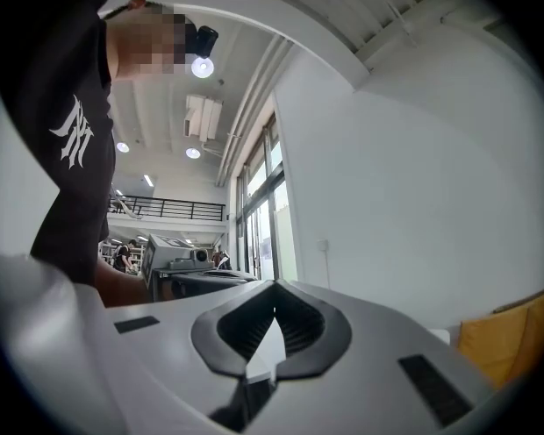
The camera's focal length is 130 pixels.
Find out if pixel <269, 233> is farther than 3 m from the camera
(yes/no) No
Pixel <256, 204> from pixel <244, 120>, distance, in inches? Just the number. 89.6
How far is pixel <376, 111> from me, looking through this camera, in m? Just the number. 0.610
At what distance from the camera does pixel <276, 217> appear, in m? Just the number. 2.359
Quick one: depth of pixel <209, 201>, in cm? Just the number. 522.4
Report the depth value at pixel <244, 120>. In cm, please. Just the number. 294.7
